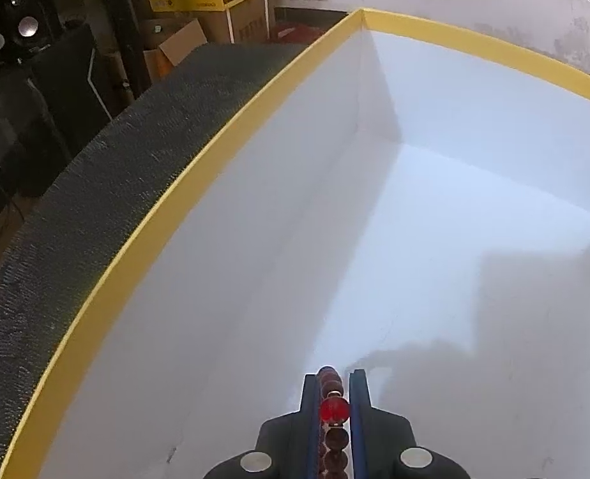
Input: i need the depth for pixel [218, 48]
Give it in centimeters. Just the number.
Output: 44.2
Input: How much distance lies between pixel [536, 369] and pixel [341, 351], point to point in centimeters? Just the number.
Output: 11.1
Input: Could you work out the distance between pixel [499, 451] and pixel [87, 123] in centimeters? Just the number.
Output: 99.0
